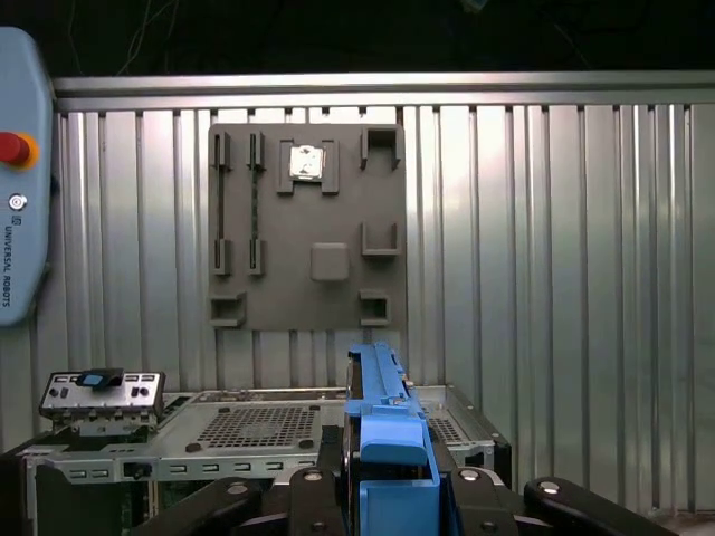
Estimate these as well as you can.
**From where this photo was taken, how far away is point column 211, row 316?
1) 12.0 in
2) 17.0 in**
2) 17.0 in

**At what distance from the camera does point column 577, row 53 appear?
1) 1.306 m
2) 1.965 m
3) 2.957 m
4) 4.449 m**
1) 1.306 m

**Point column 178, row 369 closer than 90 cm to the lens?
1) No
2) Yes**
2) Yes

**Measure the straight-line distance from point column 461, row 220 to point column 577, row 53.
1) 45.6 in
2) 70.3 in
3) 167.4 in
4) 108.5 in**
1) 45.6 in

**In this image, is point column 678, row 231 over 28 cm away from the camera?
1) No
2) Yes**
2) Yes

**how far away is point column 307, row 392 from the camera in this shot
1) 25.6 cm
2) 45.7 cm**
2) 45.7 cm

